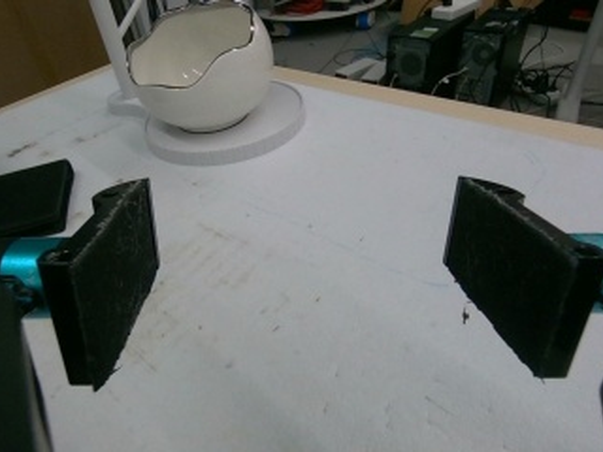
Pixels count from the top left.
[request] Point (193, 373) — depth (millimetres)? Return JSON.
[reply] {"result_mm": 212}
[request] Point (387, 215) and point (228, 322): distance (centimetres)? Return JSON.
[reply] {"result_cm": 13.6}
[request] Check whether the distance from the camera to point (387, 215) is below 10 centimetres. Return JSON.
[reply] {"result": false}
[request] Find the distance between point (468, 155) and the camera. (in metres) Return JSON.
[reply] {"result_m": 0.348}
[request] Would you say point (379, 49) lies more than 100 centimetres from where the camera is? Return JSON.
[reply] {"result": true}
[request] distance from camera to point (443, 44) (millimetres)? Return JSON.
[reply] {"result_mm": 1512}
